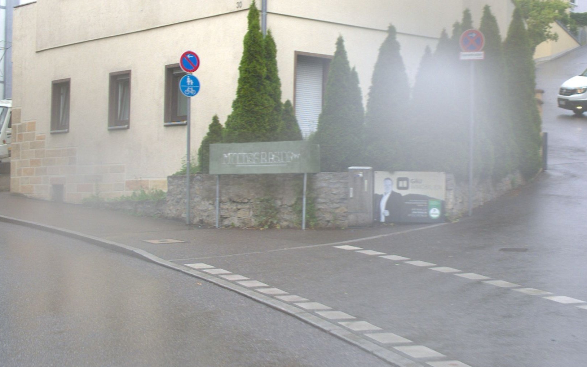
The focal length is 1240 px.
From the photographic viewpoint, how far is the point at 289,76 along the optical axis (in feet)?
78.1

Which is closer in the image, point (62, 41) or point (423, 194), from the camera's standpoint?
point (423, 194)

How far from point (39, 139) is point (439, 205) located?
13167 mm

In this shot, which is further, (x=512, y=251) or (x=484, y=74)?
(x=484, y=74)

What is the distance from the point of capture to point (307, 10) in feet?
79.1

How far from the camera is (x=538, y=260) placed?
15657mm

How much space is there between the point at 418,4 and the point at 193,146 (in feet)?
18.4

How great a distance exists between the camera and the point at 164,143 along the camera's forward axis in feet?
84.5

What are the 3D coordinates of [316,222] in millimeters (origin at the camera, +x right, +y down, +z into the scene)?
(386, 650, 20876)

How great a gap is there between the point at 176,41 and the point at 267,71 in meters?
4.52

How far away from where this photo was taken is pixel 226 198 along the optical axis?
2218 cm

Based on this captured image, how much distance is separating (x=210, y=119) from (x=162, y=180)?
7.09ft

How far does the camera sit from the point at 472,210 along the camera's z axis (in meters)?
20.7

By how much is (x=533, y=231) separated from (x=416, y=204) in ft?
7.77

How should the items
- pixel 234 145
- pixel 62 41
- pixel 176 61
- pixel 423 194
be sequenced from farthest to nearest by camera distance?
1. pixel 62 41
2. pixel 176 61
3. pixel 234 145
4. pixel 423 194

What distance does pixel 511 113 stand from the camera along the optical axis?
2235cm

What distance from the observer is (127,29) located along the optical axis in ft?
89.0

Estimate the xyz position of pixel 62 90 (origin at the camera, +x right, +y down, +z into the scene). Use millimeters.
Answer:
(-5510, -2193, 29411)

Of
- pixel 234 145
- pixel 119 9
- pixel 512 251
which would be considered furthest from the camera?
pixel 119 9

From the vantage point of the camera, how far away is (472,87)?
20859 millimetres

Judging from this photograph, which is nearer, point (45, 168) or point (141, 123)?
point (141, 123)

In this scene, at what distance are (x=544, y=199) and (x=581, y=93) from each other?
21.5 metres

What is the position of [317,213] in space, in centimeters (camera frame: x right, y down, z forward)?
(40, 51, 2082)
